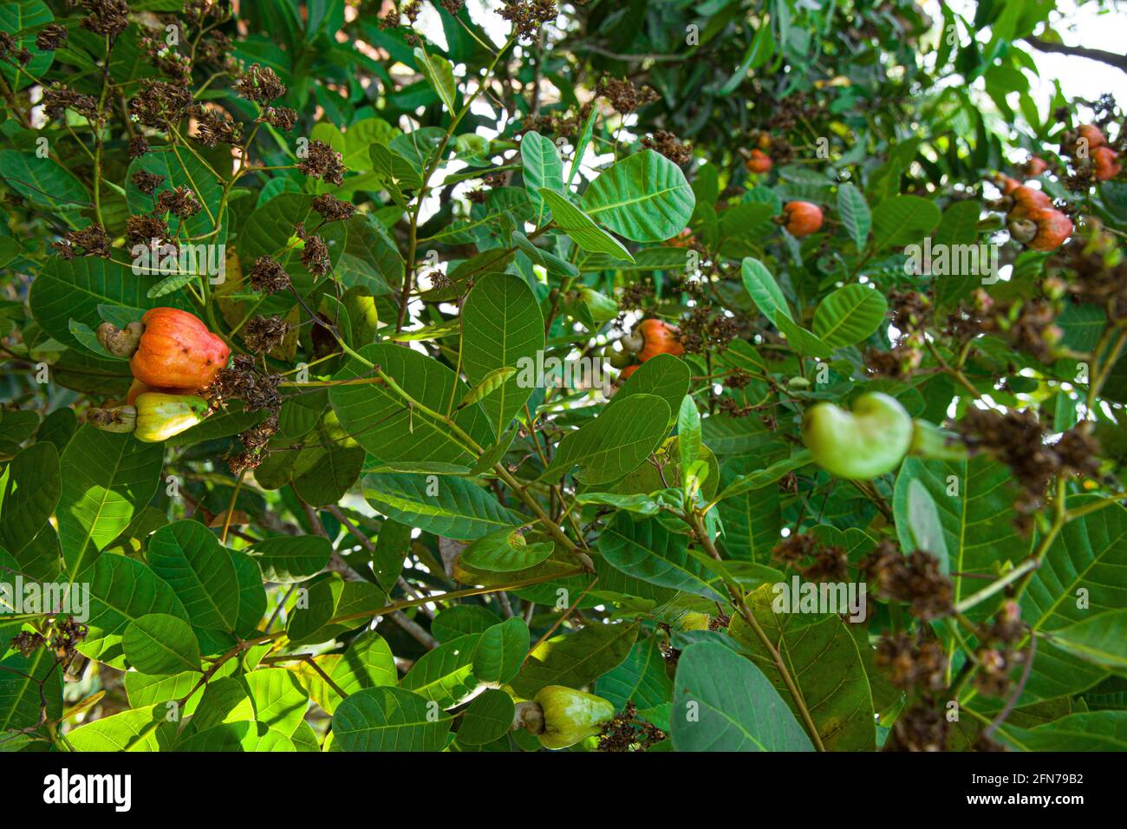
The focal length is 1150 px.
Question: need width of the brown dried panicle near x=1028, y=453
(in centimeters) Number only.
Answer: 4.0

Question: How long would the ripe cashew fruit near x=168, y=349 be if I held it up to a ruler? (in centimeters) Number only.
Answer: 7.8

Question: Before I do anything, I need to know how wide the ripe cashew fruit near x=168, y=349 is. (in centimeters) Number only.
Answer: 4.8

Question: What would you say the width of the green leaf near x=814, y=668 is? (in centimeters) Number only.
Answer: 6.4

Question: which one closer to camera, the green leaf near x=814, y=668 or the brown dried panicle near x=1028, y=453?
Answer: brown dried panicle

